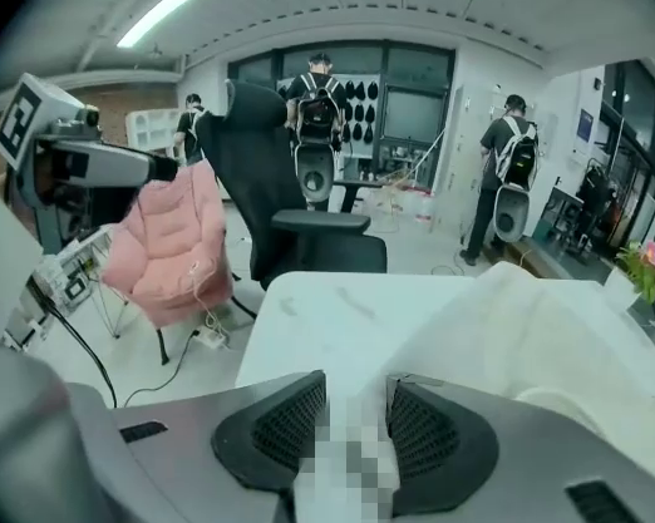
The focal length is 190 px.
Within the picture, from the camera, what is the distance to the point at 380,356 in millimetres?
128

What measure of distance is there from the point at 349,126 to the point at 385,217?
150.8 centimetres

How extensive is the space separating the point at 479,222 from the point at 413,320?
73.54 inches

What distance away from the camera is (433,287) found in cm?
18.5

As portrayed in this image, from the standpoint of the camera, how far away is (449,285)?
0.616 feet

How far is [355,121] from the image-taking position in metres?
2.477

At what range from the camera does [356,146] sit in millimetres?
2647

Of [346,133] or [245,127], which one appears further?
[346,133]

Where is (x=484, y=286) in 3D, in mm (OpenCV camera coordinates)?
(181, 26, 174)

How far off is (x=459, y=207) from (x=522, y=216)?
987 millimetres

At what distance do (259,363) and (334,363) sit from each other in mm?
53

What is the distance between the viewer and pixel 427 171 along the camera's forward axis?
97.79 inches

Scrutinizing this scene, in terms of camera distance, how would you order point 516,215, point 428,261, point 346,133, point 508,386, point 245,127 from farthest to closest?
1. point 346,133
2. point 428,261
3. point 516,215
4. point 245,127
5. point 508,386

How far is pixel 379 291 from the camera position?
0.597ft

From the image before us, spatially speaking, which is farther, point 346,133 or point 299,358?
point 346,133

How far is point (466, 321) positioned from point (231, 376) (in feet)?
3.403

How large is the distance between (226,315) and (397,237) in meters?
1.832

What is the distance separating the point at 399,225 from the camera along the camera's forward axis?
235.8 centimetres

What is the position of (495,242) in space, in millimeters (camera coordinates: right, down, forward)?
(1841, -258, 1636)

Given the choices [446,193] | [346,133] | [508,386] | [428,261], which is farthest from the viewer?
[346,133]

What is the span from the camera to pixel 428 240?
2033 mm

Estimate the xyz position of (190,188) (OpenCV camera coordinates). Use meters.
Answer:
(-0.865, -0.464, 1.062)

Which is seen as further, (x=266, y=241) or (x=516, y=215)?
(x=516, y=215)
